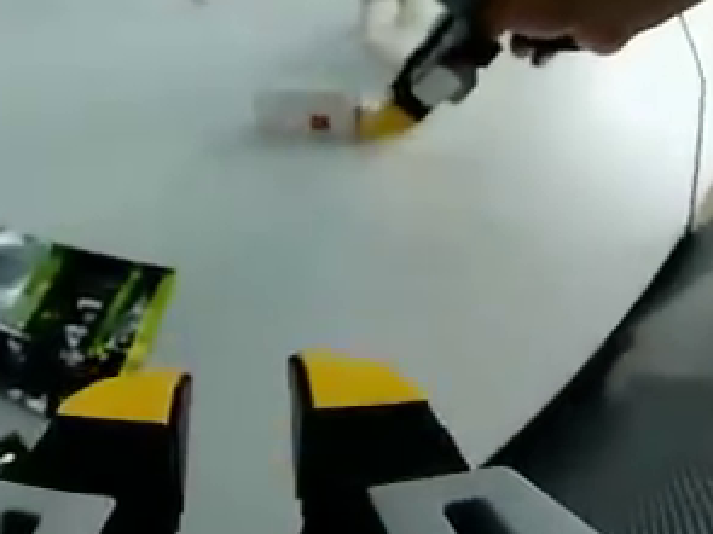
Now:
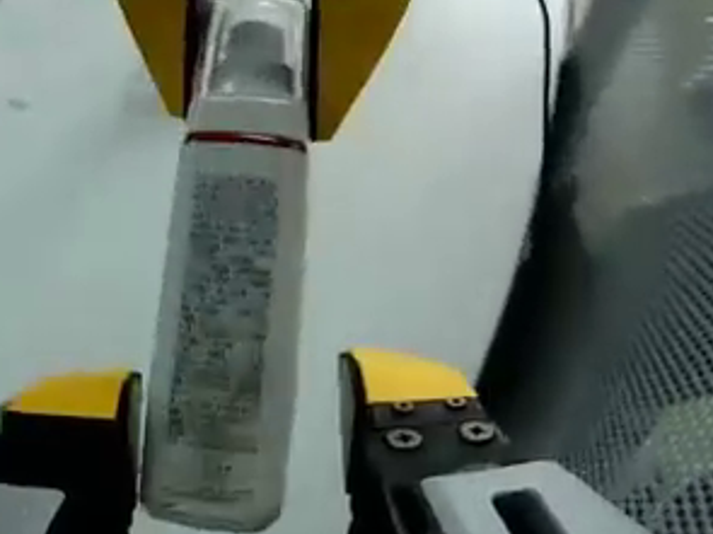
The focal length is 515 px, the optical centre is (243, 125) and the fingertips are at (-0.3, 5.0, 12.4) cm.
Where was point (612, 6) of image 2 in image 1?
out of view
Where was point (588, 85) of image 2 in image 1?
[688, 269]
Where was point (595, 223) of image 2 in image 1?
[631, 375]
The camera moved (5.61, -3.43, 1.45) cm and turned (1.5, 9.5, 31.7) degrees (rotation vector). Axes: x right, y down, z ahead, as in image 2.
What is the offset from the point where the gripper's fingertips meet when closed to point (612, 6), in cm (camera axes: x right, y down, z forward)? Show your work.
In image 1: out of view, so can't triangulate
Estimated depth ≈ 23.2 cm
Right of the camera ≈ 21.0 cm
Down from the camera ≈ -6.8 cm
From the fingertips = (right, down, depth) − fingertips = (21.0, -6.8, 23.2) − (-0.3, 5.0, 12.4) = (21.3, -11.8, 10.8) cm
Between the fingers? no
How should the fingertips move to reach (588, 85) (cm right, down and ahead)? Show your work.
In image 1: (688, 269)
Lens distortion: too large to triangulate
Estimated depth ≈ 24.9 cm
Right of the camera ≈ 20.0 cm
Down from the camera ≈ -2.3 cm
From the fingertips = (right, down, depth) − fingertips = (20.0, -2.3, 24.9) − (-0.3, 5.0, 12.4) = (20.3, -7.3, 12.5) cm
Between the fingers? no
